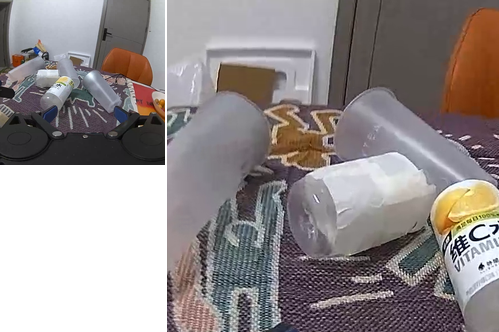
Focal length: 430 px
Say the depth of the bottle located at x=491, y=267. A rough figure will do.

238 millimeters

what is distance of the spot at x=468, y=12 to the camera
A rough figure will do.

1636 millimeters

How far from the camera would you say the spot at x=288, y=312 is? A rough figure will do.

272 millimeters

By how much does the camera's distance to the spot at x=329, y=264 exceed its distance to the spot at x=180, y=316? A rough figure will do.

52 millimeters

